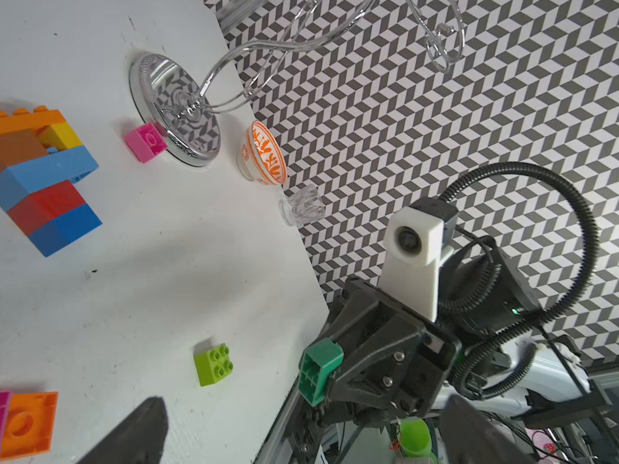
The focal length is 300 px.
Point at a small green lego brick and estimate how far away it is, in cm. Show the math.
Location: (213, 362)
Edge pixels: (197, 372), (229, 358)
Apparent span = sqrt((229 - 197)^2 + (372 - 358)^2) = 35 px
Actual span ≈ 3.6 cm
Depth = focal length * actual span / apparent span = 300 * 3.6 / 35 = 30.9 cm
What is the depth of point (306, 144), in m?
0.765
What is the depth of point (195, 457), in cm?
28.6
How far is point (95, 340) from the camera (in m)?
0.242
